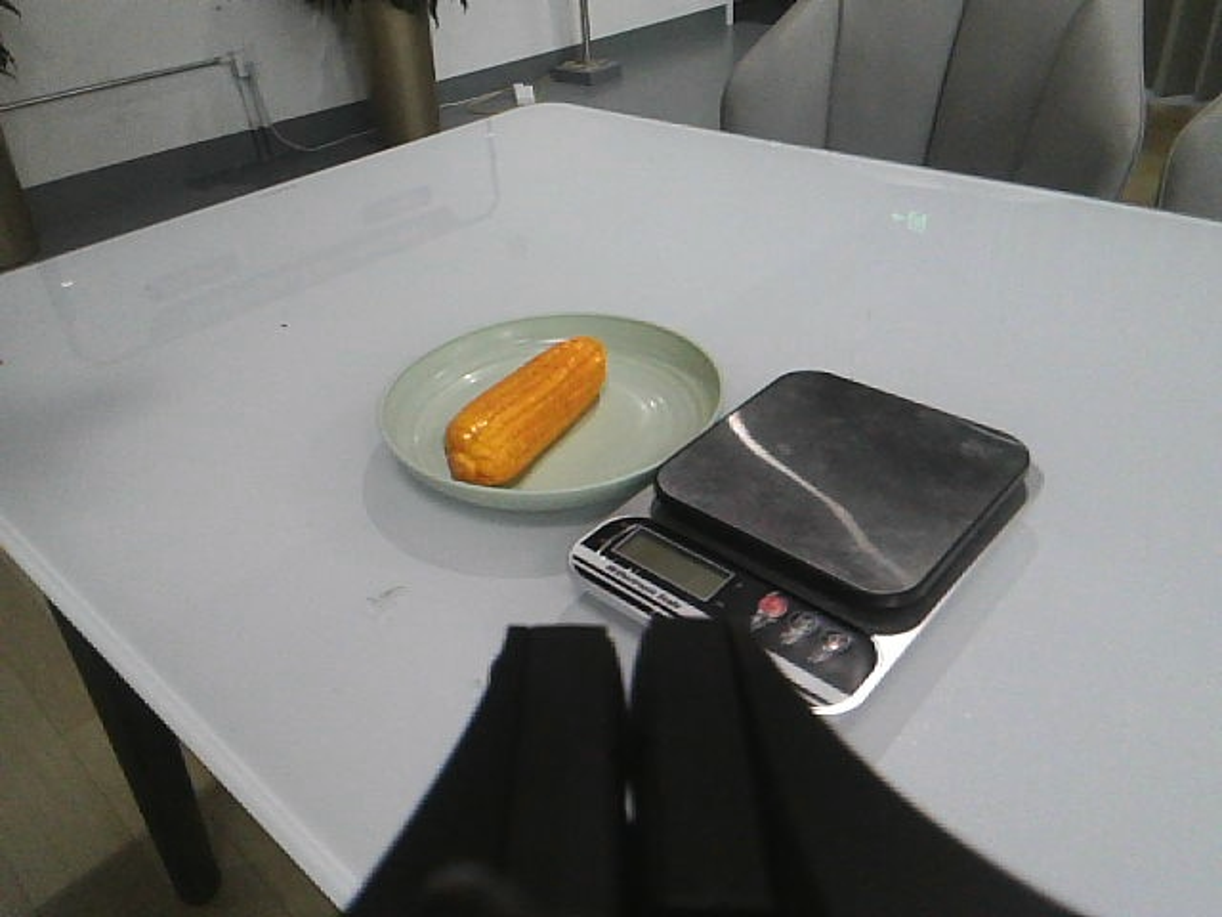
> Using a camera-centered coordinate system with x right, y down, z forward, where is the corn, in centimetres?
(-5.0, -0.6, 49.4)
